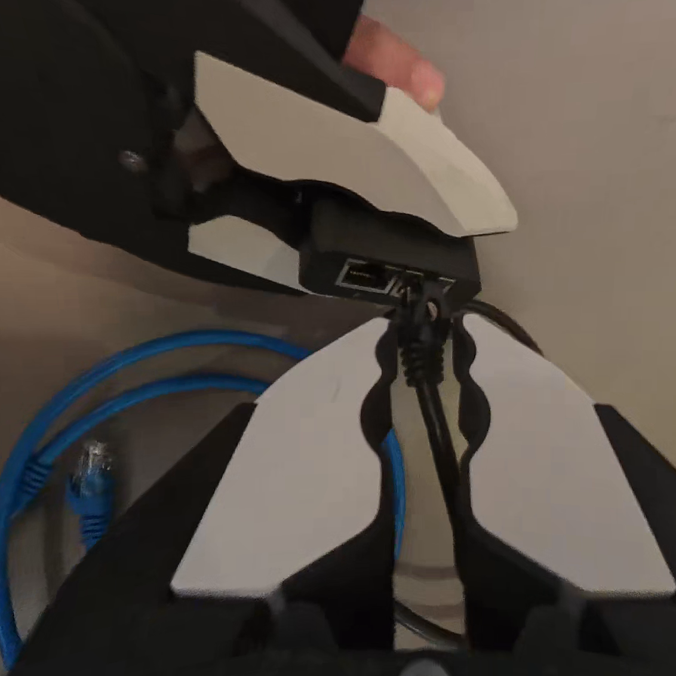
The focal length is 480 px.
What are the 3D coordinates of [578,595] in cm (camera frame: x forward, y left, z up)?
(5.6, -3.1, -3.3)

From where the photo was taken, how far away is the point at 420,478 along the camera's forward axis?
8.73 inches

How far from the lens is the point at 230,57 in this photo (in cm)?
11.1

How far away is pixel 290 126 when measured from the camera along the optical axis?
12.2 cm

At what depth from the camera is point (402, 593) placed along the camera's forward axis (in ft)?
0.701

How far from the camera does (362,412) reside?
0.093 meters

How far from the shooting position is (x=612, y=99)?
0.831ft

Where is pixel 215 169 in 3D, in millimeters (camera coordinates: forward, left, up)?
(164, 35, 52)

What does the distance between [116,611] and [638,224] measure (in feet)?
0.919

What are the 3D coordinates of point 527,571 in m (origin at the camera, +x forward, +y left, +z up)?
(0.060, -0.026, -0.032)

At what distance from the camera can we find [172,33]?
4.34 inches

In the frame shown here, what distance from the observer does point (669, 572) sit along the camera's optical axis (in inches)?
2.19

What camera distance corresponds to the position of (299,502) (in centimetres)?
7.5
